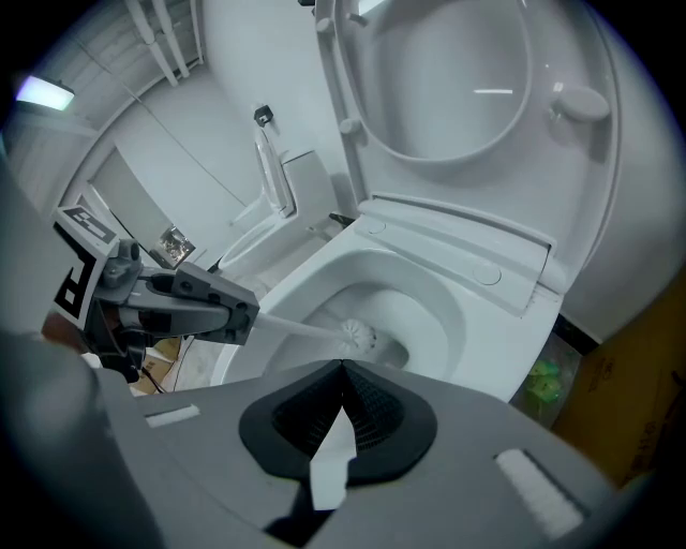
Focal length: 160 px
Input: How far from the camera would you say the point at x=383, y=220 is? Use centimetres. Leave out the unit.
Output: 28.4
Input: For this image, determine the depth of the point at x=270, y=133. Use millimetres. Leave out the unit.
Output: 1125
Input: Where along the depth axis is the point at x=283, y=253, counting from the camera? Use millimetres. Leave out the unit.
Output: 823
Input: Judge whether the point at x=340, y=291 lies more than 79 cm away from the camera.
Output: Nope.
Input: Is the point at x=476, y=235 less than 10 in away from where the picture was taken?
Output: Yep.
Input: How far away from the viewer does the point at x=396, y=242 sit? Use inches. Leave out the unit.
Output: 9.6
